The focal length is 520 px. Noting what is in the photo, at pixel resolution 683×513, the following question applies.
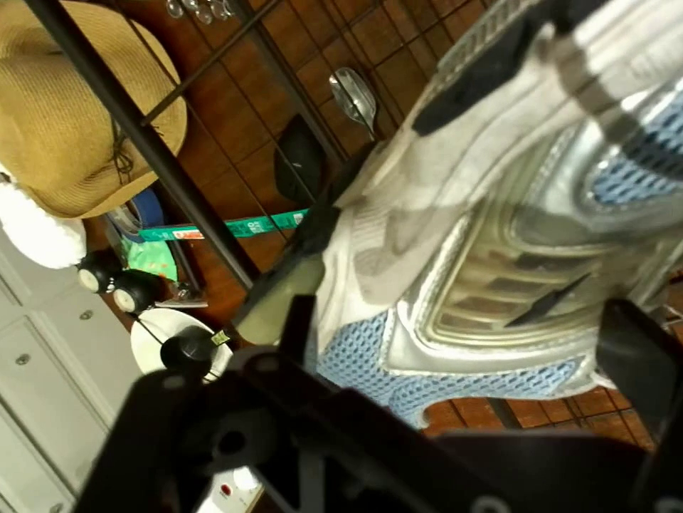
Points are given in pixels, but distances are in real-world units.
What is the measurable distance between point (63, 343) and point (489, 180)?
1959 millimetres

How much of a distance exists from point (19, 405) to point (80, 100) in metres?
1.436

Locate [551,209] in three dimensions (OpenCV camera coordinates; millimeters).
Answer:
(48, -11, 119)

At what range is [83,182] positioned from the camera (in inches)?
25.85

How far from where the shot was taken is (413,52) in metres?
0.518

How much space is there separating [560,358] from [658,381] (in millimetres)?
31

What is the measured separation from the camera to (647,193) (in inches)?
4.57

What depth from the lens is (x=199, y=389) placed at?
109 mm

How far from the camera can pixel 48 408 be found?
1.725 meters

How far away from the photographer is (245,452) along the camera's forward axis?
4.58 inches

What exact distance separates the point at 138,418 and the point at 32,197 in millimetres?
761

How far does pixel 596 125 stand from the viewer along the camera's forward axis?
0.104 meters

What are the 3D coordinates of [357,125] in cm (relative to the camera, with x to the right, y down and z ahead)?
(1.8, -14.4, 57.6)

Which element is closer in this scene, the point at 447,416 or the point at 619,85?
the point at 619,85

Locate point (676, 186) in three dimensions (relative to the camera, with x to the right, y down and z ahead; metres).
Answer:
(0.075, -0.016, 0.115)

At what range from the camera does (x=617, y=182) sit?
0.113 metres

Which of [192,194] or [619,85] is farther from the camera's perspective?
[192,194]

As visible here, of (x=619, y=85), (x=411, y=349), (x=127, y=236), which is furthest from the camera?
(x=127, y=236)

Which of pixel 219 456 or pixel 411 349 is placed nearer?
pixel 219 456

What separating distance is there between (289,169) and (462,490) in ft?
1.926

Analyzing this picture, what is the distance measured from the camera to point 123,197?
2.227 ft

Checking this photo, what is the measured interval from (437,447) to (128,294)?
2.635ft

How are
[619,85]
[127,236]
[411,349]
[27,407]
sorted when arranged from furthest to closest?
[27,407]
[127,236]
[411,349]
[619,85]
